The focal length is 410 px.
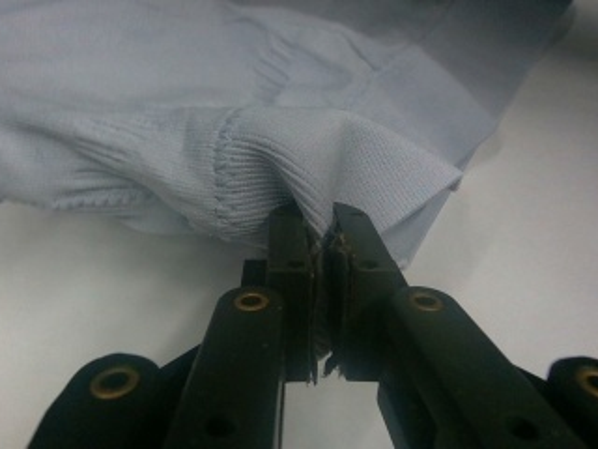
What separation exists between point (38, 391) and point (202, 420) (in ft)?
0.485

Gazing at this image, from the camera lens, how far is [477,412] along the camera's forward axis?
2.01 inches

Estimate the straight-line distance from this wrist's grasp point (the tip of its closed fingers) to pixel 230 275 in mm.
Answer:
73

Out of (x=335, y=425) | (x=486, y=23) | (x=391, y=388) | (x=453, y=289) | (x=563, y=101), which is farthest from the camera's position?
(x=486, y=23)

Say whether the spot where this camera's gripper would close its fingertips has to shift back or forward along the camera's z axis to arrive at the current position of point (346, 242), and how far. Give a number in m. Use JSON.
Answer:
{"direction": "back", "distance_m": 0.022}

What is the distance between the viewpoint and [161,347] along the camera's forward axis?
0.164 m

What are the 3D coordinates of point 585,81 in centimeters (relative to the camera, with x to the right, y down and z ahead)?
(15.3, -7.7, 22.4)

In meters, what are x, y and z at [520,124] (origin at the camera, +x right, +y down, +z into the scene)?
(0.113, -0.051, 0.212)

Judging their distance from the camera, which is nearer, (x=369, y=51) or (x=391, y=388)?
(x=391, y=388)

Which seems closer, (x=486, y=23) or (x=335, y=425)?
(x=335, y=425)

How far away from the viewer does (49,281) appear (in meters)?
0.175

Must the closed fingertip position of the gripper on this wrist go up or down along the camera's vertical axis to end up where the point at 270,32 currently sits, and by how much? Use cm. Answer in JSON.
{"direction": "up", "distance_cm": 11.2}

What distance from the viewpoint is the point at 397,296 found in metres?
0.076

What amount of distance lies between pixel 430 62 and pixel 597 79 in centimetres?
9.0

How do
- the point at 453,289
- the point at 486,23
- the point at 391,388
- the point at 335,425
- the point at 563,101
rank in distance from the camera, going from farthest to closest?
the point at 486,23 → the point at 563,101 → the point at 453,289 → the point at 335,425 → the point at 391,388

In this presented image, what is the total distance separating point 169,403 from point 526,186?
0.191 meters

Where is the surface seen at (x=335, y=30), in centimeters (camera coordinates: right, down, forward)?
(2.0, -10.7, 22.4)

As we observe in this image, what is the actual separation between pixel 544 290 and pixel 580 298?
14mm

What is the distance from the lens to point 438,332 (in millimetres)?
67

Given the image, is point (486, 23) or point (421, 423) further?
point (486, 23)

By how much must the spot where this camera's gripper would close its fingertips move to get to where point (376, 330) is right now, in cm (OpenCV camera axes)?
(1.2, 1.3, -3.4)

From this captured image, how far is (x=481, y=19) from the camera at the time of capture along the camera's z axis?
24.2cm

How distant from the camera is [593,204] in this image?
0.193m

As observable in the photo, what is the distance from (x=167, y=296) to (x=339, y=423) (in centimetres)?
8.7

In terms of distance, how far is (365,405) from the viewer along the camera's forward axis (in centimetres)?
15.5

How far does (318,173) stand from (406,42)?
162 millimetres

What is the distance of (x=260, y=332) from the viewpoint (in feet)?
0.216
